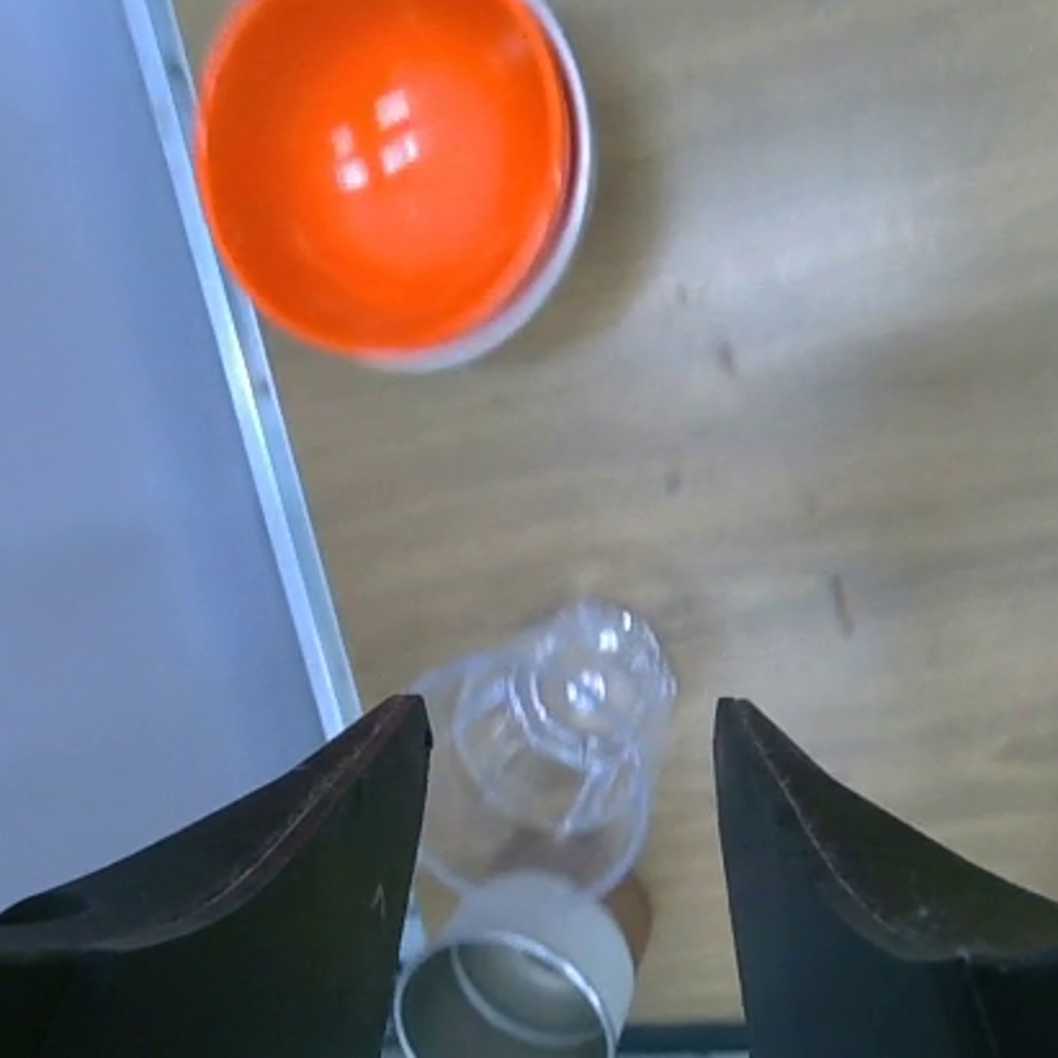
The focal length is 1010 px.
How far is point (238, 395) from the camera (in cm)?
40.1
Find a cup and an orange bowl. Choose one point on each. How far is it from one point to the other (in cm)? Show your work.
Cup: at (516, 1025), depth: about 34.9 cm
Orange bowl: at (387, 150), depth: about 30.1 cm
Difference across the image: about 28.6 cm
Depth difference = 34.9 - 30.1 = 4.8 cm
Total distance = sqrt(difference across the image^2 + depth difference^2) = sqrt(28.6^2 + 4.8^2) = 29.0 cm
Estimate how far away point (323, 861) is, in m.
0.093
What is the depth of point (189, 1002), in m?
0.064
